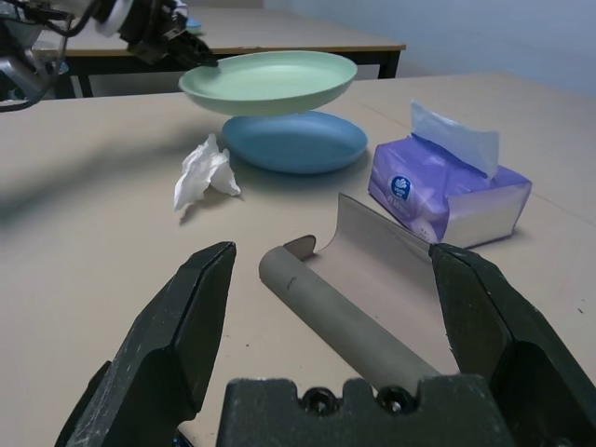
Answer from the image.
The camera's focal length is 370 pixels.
i need the depth for the spot at pixel 17,280
A rough figure will do.
about 26 centimetres
In this picture, how far from the camera is the spot at pixel 148,424? A rough figure will do.
about 7 centimetres
The spot at pixel 540,195: how much farther than the spot at pixel 330,331? A rough figure will do.
about 21 centimetres
How far is the spot at pixel 205,322 away from the spot at pixel 330,331? A rough figure will do.
about 15 centimetres
Tell me the distance from the viewpoint to the spot at pixel 467,104. A rough figure will do.
about 76 centimetres
The spot at pixel 205,322 is it farther from camera than the spot at pixel 360,32? Reply YES or NO.
NO
